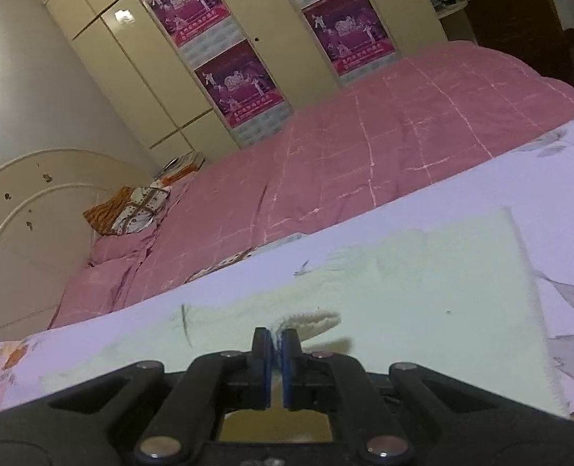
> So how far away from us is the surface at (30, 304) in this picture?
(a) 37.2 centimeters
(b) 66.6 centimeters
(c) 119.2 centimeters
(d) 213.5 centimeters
(c) 119.2 centimeters
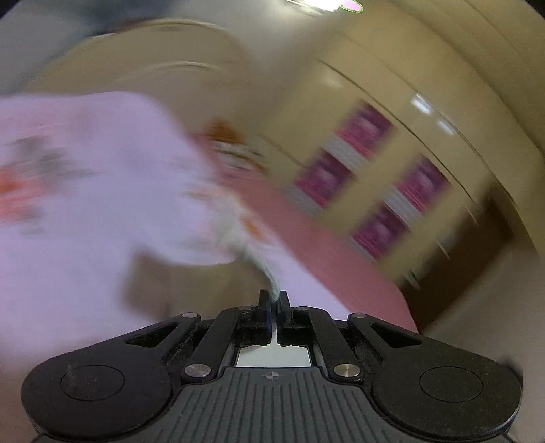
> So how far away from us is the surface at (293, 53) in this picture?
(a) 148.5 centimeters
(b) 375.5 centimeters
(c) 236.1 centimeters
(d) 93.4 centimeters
(a) 148.5 centimeters
